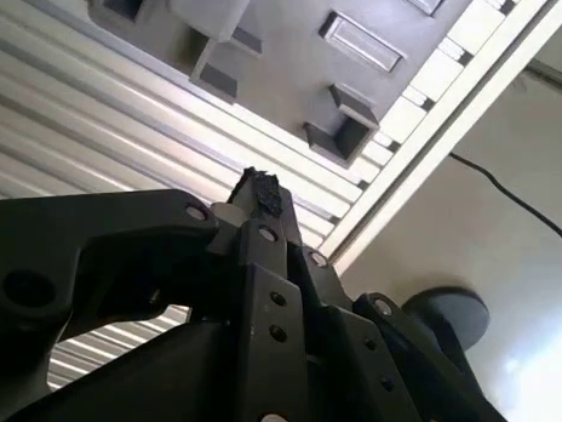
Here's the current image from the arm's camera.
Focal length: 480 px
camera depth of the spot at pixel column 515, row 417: 191.1 cm
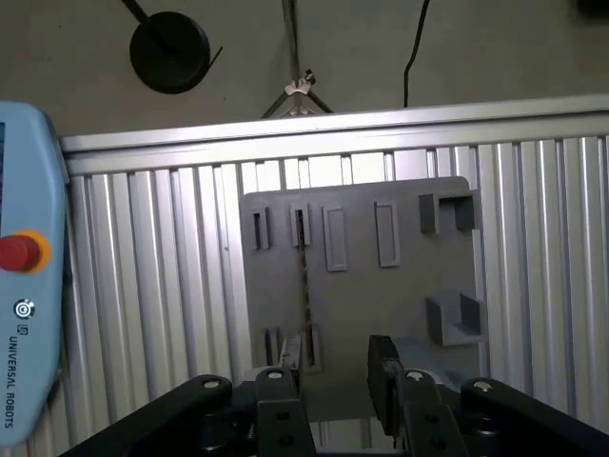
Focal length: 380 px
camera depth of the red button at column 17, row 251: 29.4 cm
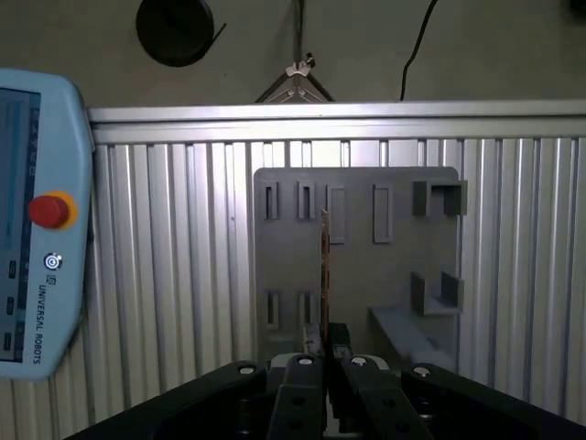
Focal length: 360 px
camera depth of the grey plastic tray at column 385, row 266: 37.0 cm
